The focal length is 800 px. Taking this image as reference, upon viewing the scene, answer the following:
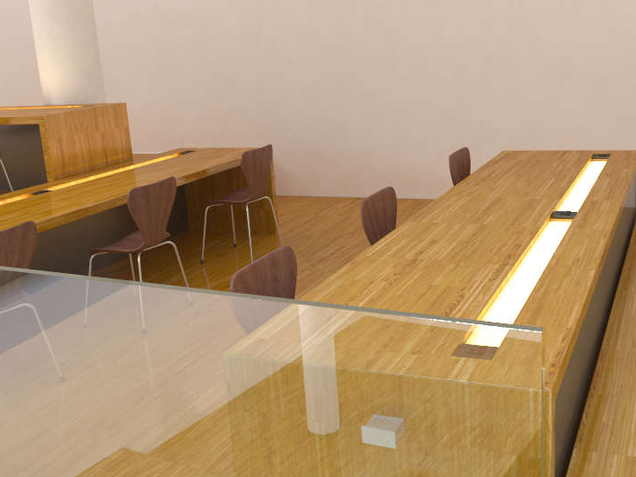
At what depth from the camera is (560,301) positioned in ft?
6.84

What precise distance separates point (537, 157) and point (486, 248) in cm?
190

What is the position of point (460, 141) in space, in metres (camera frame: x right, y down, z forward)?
(1.11, -0.76, 6.23)

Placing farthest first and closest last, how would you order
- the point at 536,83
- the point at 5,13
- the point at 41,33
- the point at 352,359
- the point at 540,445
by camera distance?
1. the point at 5,13
2. the point at 536,83
3. the point at 41,33
4. the point at 352,359
5. the point at 540,445

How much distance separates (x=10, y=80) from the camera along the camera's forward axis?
796 centimetres

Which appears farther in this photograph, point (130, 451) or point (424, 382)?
point (130, 451)

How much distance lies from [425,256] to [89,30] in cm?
385

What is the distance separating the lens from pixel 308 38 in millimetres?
6539

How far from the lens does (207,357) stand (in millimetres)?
1854

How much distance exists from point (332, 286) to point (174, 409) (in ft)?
2.05

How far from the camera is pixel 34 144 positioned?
566 centimetres

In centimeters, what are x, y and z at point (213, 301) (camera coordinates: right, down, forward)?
(-24, 14, 180)

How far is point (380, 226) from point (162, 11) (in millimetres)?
4592

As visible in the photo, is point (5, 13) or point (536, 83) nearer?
point (536, 83)

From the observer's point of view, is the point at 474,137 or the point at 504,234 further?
the point at 474,137

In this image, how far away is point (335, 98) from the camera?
6570 millimetres

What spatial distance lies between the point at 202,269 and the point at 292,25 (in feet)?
8.68

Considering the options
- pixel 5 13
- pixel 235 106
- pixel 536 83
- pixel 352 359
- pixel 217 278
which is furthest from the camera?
pixel 5 13

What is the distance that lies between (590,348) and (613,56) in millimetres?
3824

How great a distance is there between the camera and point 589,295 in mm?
2181

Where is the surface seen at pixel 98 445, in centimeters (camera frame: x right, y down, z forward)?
(-58, 55, 212)

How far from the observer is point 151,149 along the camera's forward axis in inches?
294

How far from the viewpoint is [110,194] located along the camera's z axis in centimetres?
411
